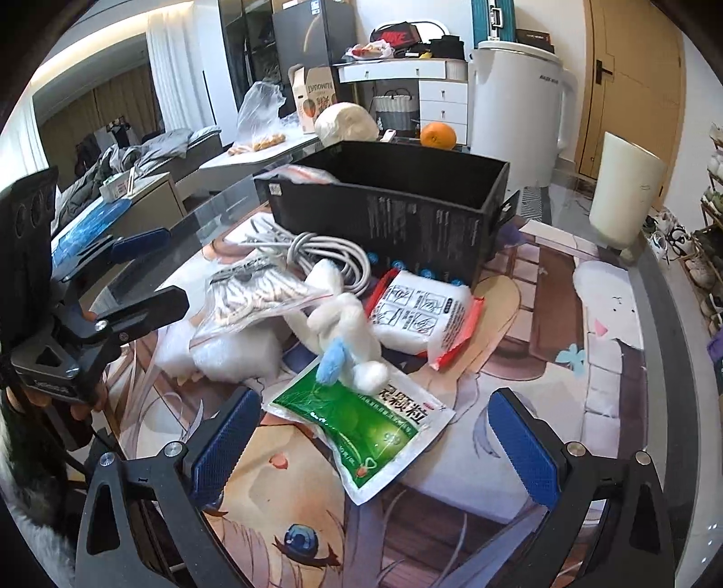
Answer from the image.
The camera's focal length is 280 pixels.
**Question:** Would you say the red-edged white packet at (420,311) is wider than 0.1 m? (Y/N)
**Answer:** N

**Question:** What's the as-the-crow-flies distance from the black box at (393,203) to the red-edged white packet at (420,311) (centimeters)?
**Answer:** 6.7 cm

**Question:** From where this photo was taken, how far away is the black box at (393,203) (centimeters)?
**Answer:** 15.8 cm

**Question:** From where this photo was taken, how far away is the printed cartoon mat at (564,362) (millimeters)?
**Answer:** 147 mm

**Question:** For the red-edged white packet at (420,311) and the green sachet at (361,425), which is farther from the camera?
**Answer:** the red-edged white packet

